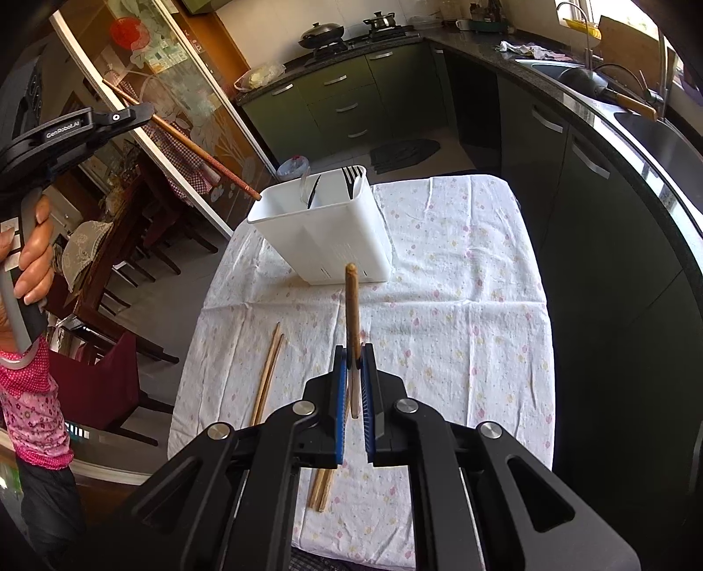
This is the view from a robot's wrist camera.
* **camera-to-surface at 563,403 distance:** 633 mm
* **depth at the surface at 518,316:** 284 mm
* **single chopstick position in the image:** 352,316
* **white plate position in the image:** can't see any white plate
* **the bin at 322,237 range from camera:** 305 mm
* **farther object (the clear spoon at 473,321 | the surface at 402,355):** not visible
